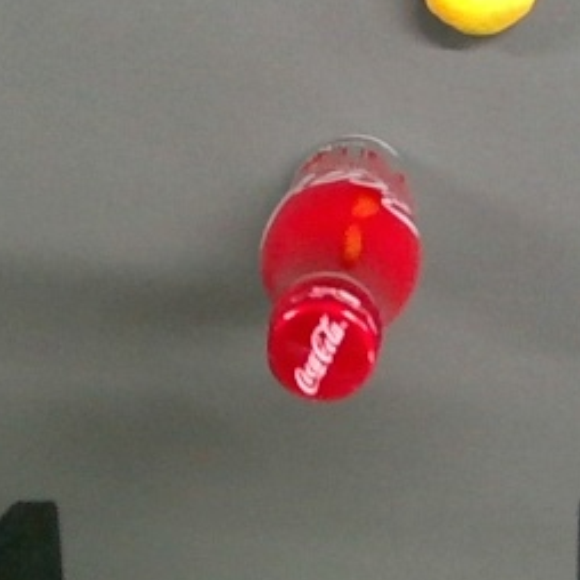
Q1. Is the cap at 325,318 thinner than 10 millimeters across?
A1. Nope

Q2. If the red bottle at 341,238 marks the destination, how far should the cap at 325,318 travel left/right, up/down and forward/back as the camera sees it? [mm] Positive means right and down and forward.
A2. 3, -18, 39

